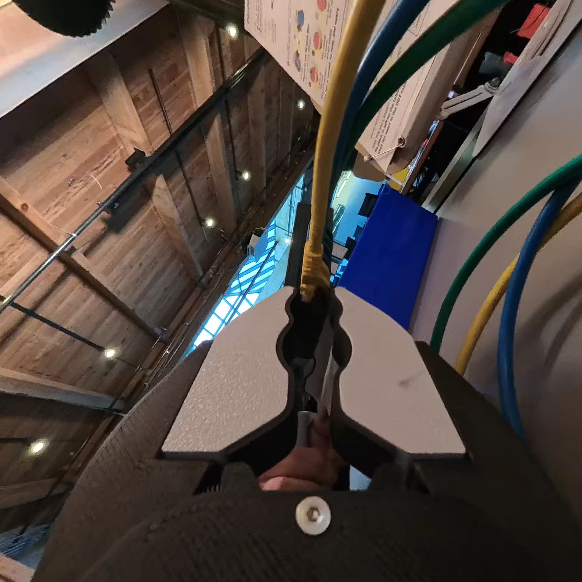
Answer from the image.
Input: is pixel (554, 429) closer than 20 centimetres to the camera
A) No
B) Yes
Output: B
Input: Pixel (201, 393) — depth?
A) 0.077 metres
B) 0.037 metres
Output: A
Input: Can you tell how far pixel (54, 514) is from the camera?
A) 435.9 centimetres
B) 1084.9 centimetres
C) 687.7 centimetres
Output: A
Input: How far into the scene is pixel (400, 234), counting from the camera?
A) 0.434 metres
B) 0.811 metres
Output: A
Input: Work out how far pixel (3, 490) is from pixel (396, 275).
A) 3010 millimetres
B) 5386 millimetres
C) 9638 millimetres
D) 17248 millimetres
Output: B
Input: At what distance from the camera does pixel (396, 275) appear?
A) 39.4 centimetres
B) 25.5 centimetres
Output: A
